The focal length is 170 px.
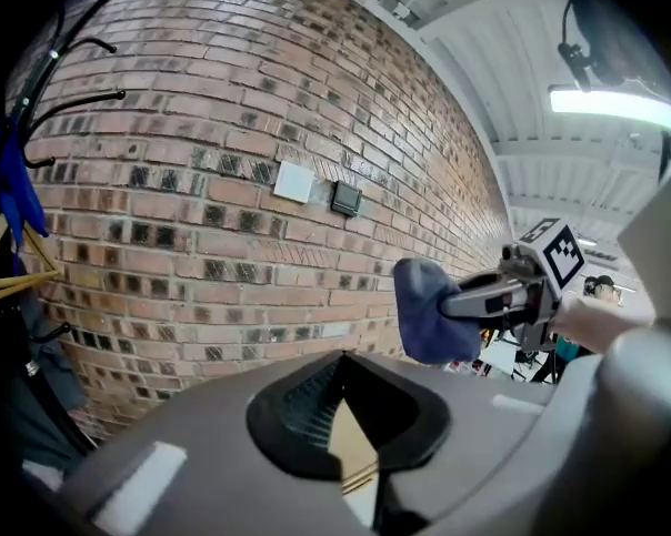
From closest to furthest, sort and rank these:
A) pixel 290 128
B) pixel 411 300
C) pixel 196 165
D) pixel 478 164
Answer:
1. pixel 411 300
2. pixel 196 165
3. pixel 290 128
4. pixel 478 164

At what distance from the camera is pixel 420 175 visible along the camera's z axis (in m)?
0.63

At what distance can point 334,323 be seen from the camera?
1.833 ft

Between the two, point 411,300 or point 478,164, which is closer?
point 411,300

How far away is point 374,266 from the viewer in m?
0.59

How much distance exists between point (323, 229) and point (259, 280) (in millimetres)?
216

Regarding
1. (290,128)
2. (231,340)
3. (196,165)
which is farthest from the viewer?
(231,340)

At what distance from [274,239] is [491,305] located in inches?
16.52

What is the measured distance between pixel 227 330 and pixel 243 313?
0.212 ft

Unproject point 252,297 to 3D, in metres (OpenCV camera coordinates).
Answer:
(-0.208, 0.075, 0.395)

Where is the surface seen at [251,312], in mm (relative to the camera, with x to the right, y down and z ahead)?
(-217, 114, 401)

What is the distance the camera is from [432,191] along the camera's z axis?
0.70 m

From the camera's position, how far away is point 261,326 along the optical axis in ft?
1.39

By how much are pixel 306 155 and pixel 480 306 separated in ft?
1.51

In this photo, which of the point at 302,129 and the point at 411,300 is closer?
the point at 411,300

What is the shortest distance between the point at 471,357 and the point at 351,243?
0.42 m

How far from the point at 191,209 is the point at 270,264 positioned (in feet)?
0.71

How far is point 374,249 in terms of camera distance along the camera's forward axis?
57.5 cm

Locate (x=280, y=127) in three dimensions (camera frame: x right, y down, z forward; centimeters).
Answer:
(-13.2, -33.8, 32.6)

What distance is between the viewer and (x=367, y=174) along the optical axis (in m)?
0.49

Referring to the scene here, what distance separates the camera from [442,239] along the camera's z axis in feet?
2.77

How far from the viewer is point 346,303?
56.4 cm

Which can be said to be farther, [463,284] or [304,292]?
[304,292]
